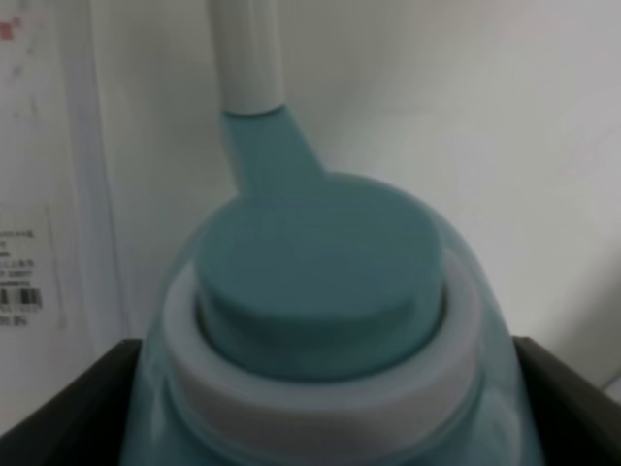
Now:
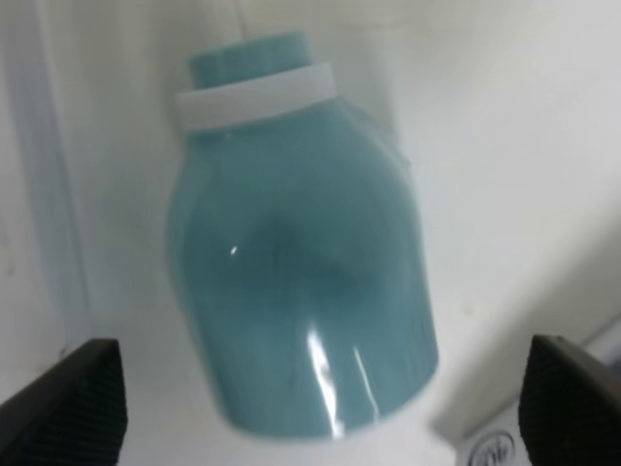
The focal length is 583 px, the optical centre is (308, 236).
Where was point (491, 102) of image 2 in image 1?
[494, 174]
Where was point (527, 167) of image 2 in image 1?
[530, 231]
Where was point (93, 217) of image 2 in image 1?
[136, 278]
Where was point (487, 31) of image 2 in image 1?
[488, 113]
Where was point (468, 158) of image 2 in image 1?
[475, 224]
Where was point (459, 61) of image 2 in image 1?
[464, 139]
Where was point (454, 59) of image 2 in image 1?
[460, 137]
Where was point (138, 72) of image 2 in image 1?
[181, 151]
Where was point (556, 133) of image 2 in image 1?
[555, 201]
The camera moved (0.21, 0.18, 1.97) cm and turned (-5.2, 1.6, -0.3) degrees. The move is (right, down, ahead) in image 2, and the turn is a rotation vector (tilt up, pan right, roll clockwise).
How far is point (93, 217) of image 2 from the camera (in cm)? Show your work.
Match in image 1: (136, 278)
Lens distortion: small
Without the rotation = (136, 278) rotated by (5.2, -1.6, 0.3) degrees = (118, 224)
Disparity in x = 118 - 93 = 25 px
Pixels from centre = 118 - 308 = -190 px
Depth = (focal length × move right - pixels from centre × move ahead) / disparity = (583 × 0.21 - (-190) × 1.97) / 25 = (122.43 - (-374.3)) / 25 = 496.73 / 25 = 19.9 cm
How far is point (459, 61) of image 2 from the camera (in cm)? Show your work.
Match in image 1: (464, 139)
Lens distortion: small
Without the rotation = (464, 139) rotated by (5.2, -1.6, 0.3) degrees = (450, 85)
Disparity in y = 85 - 61 = 24 px
Pixels from centre = 85 - 236 = -151 px
Depth = (focal length × move down - pixels from centre × move ahead) / disparity = (583 × 0.18 - (-151) × 1.97) / 24 = (104.94 - (-297.47)) / 24 = 402.41 / 24 = 16.8 cm
